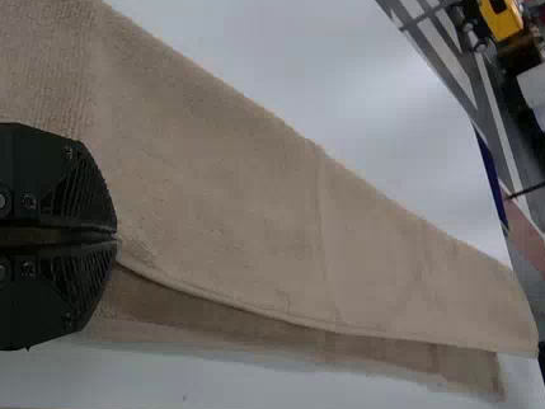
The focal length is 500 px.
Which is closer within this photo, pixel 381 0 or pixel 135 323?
pixel 135 323

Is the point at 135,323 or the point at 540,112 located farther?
the point at 540,112

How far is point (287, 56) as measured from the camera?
18.32 inches

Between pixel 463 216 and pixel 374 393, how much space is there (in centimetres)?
45.0

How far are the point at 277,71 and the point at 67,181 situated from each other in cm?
30.0

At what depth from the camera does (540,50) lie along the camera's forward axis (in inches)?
296.52

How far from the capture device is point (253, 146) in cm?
34.1

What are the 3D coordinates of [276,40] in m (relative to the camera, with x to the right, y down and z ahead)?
(0.004, -0.147, 0.458)

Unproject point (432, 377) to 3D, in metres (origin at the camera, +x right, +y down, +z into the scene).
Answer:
(0.150, 0.162, 0.453)

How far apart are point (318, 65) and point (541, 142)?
8435 mm

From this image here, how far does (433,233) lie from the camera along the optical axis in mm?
522

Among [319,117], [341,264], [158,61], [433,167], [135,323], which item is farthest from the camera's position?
[433,167]

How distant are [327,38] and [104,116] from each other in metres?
0.362

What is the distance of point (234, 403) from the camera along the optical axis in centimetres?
26.1

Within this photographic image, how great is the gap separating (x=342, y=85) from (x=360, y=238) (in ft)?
0.674

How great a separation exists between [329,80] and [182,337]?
1.161 ft

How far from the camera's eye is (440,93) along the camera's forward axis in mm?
887

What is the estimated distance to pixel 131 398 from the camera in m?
0.217

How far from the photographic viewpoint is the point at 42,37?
241 millimetres

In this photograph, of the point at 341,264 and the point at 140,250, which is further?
the point at 341,264

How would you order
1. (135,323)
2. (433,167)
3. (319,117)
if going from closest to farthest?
(135,323), (319,117), (433,167)

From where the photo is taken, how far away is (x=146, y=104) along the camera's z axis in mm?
281

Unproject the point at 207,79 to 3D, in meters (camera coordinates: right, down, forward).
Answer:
(-0.041, -0.079, 0.323)
